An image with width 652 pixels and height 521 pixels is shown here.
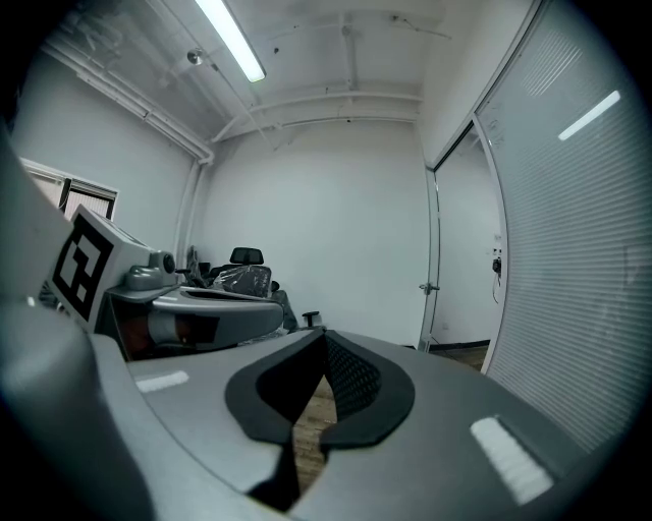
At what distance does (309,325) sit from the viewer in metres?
1.71

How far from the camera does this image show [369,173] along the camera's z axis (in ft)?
5.83

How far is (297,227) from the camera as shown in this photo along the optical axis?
73.44 inches

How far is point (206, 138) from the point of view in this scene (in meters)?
1.75

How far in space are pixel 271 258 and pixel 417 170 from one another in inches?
87.30

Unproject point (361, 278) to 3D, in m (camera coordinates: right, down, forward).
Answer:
(0.379, 0.230, 1.718)

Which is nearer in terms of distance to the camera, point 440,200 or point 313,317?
point 440,200

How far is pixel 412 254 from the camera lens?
163.2 cm

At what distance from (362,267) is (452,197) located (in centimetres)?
115.5

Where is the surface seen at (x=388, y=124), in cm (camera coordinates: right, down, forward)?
(90.8, -200.0, 177.9)

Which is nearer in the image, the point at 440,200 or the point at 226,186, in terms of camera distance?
the point at 440,200

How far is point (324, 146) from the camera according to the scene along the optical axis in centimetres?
189.0

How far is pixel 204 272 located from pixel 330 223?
6.487 ft

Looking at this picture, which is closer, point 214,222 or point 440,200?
point 440,200

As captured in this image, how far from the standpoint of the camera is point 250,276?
1.34 metres

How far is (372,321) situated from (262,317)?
5.831ft

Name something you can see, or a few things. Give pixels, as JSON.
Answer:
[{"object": "frosted glass wall", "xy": [588, 116]}, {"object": "ceiling light tube", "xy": [231, 41]}]

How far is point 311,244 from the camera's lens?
5.997 feet
